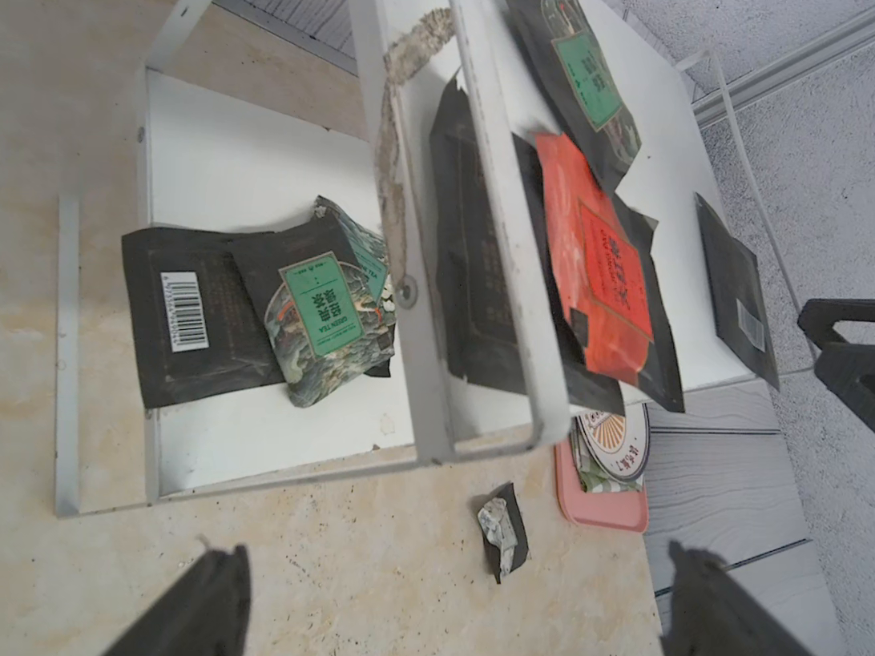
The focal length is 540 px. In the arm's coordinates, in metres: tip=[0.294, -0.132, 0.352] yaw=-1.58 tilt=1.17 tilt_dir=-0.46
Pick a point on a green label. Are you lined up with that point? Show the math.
Green label: at (316, 279)
Spot straight below the gripper: (14, 577)
Offset right in the image ≈ 0.065 m
Offset up in the image ≈ 0.133 m
Image right, in the arm's axes = (cos(yaw), sin(yaw)) = (cos(-1.58), sin(-1.58)) = (-0.009, -1.000)
Image up, in the arm's axes = (-sin(yaw), cos(yaw)) = (1.000, -0.009)
Move = offset right * image right + offset up * image up = 0.065 * (-0.009, -1.000) + 0.133 * (1.000, -0.009) = (0.132, -0.066) m
Goal = tip + move = (0.294, -0.132) + (0.132, -0.066) = (0.426, -0.198) m
Distance to move = sqrt(0.132^2 + (-0.066)^2) = 0.148 m
Lined up (within 0.02 m)? 0.148 >= 0.02, so no
